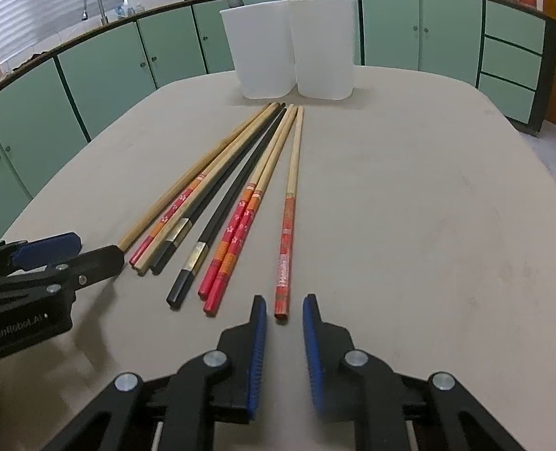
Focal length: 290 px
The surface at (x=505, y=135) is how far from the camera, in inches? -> 8.7 inches
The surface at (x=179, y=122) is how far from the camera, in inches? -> 12.7 inches
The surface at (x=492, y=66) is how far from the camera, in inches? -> 42.3 inches
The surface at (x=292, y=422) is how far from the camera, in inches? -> 3.6 inches
